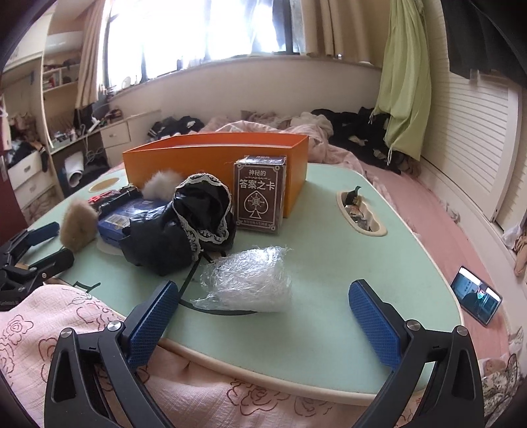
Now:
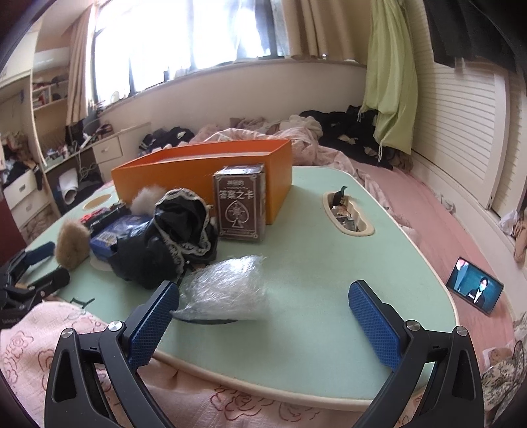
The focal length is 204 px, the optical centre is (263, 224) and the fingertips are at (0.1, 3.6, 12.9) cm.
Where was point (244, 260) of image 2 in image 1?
[269, 250]
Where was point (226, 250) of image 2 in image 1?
[242, 241]
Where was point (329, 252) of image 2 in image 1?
[344, 249]
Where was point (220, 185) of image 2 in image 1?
[241, 174]
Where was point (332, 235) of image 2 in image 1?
[347, 233]
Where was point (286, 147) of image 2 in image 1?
[304, 143]
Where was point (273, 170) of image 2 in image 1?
[293, 163]
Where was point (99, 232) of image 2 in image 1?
[108, 215]
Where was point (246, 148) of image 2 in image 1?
[265, 140]
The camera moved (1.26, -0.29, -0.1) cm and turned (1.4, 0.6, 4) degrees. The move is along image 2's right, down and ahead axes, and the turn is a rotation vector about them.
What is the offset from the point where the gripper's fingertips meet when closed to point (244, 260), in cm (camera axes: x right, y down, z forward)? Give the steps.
In image 1: (269, 250)
Lens distortion: small
Corrected for the turn = (269, 250) rotated by (-1.4, -0.6, -4) degrees = (269, 255)
Shift in x = 269 - 244 = 25 px
Pixels from centre = 269 - 263 = 6 px
Depth = (focal length · move right - pixels from centre · move ahead) / shift = (204 · 1.26 - 6 · (-0.1)) / 25 = (257.04 - (-0.6)) / 25 = 257.64 / 25 = 10.3 cm
Right of the camera = (x - centre x) · depth / focal length = (244 - 263) · 10.3 / 204 = -1.0 cm
Down from the camera = (y - centre y) · depth / focal length = (260 - 224) · 10.3 / 204 = 1.8 cm
Offset = (right, down, depth) - fingertips = (-1.0, 1.8, 10.3) - (0.1, 3.6, 12.9) = (-1.1, -1.8, -2.6) cm
Between the fingers? no
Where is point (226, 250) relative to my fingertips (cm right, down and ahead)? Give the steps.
In image 1: (242, 241)
Lens distortion: too large to triangulate
Estimated depth ≈ 16.5 cm
Right of the camera = (x - centre x) · depth / focal length = (226 - 263) · 16.5 / 204 = -3.0 cm
Down from the camera = (y - centre y) · depth / focal length = (250 - 224) · 16.5 / 204 = 2.1 cm
Offset = (right, down, depth) - fingertips = (-3.0, 2.1, 16.5) - (0.1, 3.6, 12.9) = (-3.1, -1.5, 3.6) cm
Between the fingers? no
